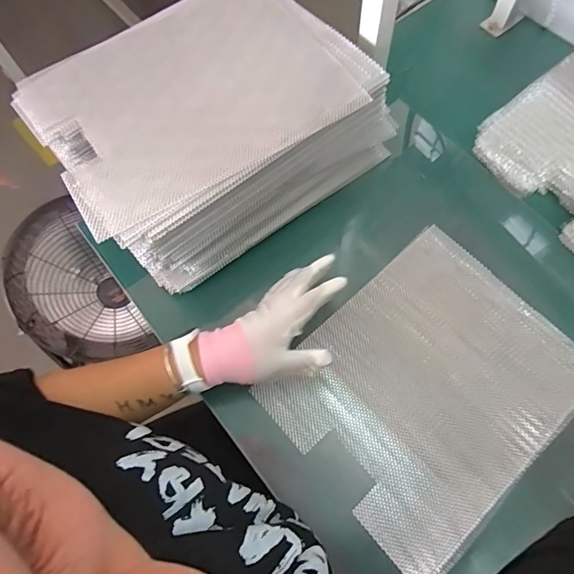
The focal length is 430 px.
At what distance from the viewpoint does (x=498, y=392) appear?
48.6 centimetres

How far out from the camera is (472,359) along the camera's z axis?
50.7cm

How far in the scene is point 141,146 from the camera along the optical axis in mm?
475

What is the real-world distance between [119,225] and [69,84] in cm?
22.1

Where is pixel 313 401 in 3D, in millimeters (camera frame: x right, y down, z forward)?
(32, 133, 501)

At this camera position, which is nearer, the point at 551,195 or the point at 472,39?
the point at 551,195

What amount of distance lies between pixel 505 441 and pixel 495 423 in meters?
0.021

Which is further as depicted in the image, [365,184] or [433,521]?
[365,184]

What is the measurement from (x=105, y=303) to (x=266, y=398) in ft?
2.284

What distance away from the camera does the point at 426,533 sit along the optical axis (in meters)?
0.440

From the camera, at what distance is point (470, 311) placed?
1.743 feet

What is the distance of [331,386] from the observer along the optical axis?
504 millimetres

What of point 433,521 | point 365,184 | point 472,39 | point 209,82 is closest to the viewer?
point 433,521

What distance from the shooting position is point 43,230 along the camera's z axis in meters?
1.009

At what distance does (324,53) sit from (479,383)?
1.418 feet

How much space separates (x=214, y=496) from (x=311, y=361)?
151 millimetres

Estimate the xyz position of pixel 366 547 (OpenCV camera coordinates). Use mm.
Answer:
(100, 326, 535)

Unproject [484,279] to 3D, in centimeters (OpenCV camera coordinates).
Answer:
(25.9, -0.9, 54.4)

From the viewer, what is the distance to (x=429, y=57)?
2.298 feet

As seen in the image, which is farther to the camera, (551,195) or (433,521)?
(551,195)

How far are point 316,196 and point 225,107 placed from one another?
16.4 centimetres

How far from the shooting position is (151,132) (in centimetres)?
47.9

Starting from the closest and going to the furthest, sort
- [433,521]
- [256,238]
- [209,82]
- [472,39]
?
[433,521], [209,82], [256,238], [472,39]
